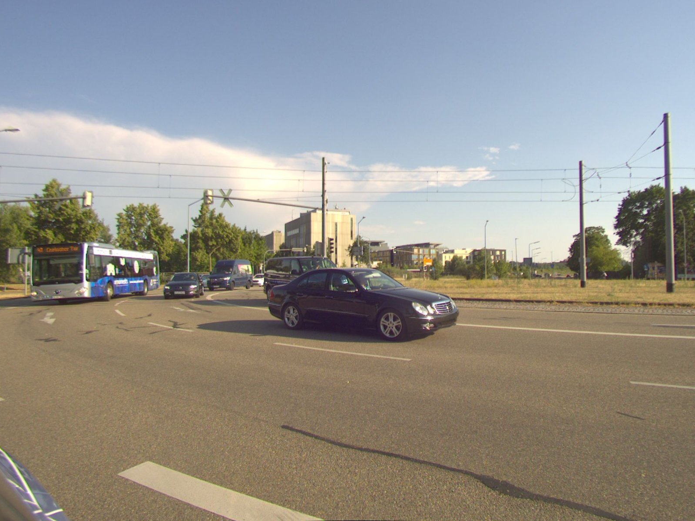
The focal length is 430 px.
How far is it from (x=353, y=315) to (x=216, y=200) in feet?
68.8

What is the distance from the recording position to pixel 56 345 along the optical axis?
937 centimetres

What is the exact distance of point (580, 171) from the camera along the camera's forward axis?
29.7 metres

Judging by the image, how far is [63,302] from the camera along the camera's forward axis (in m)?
21.8

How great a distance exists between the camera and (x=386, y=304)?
28.2 feet

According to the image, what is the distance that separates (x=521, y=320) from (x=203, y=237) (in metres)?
48.1

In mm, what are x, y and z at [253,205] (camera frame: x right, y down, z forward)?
(-6043, -3448, 28072)

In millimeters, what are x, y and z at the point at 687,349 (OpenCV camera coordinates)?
(5829, 1485, 7230)

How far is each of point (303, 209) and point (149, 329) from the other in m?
17.7

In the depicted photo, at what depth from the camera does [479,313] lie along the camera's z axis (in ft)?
45.2

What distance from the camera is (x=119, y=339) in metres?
10.0

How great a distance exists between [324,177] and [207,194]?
7.55m

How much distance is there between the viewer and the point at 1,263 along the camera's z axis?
39395mm

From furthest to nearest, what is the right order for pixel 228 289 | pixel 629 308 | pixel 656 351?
pixel 228 289
pixel 629 308
pixel 656 351

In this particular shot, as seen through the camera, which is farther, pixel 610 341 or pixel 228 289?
pixel 228 289

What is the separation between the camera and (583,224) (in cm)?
2949

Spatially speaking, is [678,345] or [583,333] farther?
[583,333]

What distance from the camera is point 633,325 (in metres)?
10.4

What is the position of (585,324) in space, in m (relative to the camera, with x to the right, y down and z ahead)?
(6.06, 1.60, 10.82)

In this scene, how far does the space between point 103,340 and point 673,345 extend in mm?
11495

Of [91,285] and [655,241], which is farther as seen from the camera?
[655,241]

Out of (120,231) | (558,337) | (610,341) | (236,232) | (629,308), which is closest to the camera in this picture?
(610,341)

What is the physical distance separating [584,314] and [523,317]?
2.05 m
